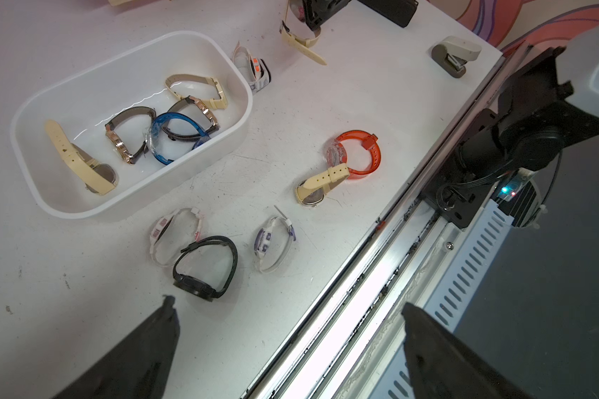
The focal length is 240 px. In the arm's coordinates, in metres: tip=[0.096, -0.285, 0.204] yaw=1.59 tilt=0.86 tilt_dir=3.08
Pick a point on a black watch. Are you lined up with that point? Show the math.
Black watch: at (188, 283)
Spot straight below the gripper: (271, 300)
Gap right in the picture ≈ -0.083 m
Gap up in the picture ≈ 0.017 m
Picture right, in the arm's axes = (cos(yaw), sin(yaw)) = (cos(1.59), sin(1.59)) = (-0.019, 1.000)
Picture up, in the arm's axes = (-sin(yaw), cos(yaw)) = (-1.000, -0.019)
Move = gap right * picture right + gap up * picture up = -0.083 * (-0.019, 1.000) + 0.017 * (-1.000, -0.019) = (-0.015, -0.083) m
Goal = tip + move = (0.096, -0.285) + (-0.015, -0.083) = (0.081, -0.368) m
Length of the move = sqrt((-0.015)^2 + (-0.083)^2) = 0.084 m
Lined up (within 0.02 m)? 0.084 >= 0.02, so no
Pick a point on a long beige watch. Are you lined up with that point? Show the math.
Long beige watch: at (70, 155)
Spot straight below the gripper: (271, 300)
Gap right in the picture ≈ -0.218 m
Gap up in the picture ≈ 0.134 m
Picture right, in the arm's axes = (cos(yaw), sin(yaw)) = (cos(1.59), sin(1.59)) = (-0.019, 1.000)
Picture up, in the arm's axes = (-sin(yaw), cos(yaw)) = (-1.000, -0.019)
Move = gap right * picture right + gap up * picture up = -0.218 * (-0.019, 1.000) + 0.134 * (-1.000, -0.019) = (-0.130, -0.221) m
Goal = tip + move = (0.096, -0.285) + (-0.130, -0.221) = (-0.034, -0.506) m
Length of the move = sqrt((-0.130)^2 + (-0.221)^2) = 0.256 m
Lined up (within 0.02 m)? 0.256 >= 0.02, so no
